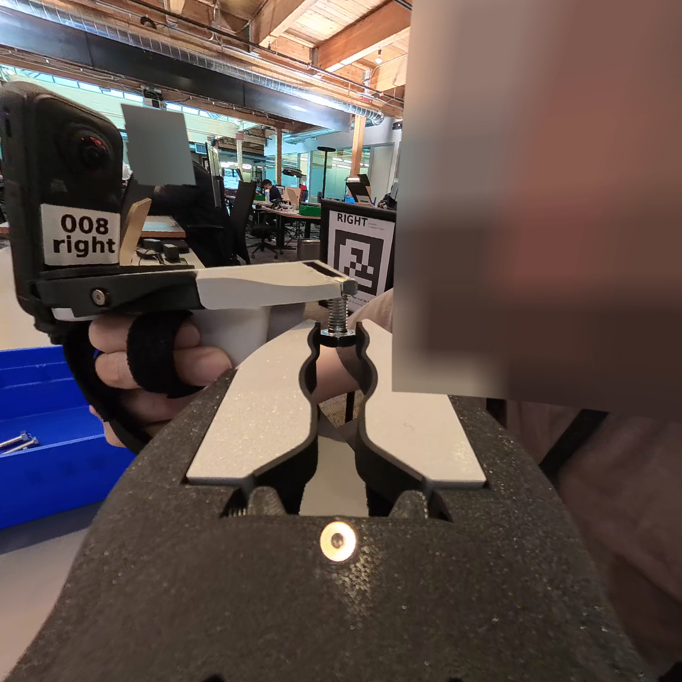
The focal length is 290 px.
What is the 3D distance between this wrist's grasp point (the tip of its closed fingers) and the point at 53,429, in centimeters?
48.2

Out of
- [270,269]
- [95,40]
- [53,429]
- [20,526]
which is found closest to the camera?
[270,269]

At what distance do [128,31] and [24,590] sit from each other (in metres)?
6.120

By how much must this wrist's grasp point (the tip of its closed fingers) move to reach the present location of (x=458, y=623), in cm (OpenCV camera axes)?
(1.8, 4.9, -10.3)

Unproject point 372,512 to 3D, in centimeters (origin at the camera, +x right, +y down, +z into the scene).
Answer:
(3.7, 20.1, 33.5)

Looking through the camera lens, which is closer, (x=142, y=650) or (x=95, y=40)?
(x=142, y=650)

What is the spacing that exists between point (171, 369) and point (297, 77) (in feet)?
21.658

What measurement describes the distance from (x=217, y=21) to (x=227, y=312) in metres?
6.552

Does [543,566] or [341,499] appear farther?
[341,499]

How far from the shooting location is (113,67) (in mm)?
4160

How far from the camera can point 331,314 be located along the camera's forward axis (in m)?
0.132

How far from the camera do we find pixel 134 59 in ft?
13.800

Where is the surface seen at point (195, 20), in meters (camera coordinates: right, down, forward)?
(-1.959, -4.302, 3.844)

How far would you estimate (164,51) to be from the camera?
413.5 cm

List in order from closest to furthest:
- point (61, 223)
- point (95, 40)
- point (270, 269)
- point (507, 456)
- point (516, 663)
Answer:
1. point (516, 663)
2. point (507, 456)
3. point (270, 269)
4. point (61, 223)
5. point (95, 40)

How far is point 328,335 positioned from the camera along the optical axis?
132 millimetres

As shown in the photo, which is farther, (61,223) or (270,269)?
(61,223)

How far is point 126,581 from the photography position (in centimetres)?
4.5

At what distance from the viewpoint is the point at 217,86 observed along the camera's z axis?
4.746 m

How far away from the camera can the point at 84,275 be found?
0.411 feet

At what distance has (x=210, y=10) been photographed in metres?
4.191

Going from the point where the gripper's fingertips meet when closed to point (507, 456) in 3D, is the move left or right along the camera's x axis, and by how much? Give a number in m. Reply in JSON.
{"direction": "right", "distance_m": 0.041}

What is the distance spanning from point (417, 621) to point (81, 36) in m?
6.709

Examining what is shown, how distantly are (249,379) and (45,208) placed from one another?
0.474ft

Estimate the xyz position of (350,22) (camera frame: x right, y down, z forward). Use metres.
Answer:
(0.143, -4.846, 4.350)

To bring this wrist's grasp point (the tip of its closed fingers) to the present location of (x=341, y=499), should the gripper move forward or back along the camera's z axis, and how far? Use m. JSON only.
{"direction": "forward", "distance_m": 0.205}

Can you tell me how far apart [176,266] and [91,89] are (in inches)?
304.18
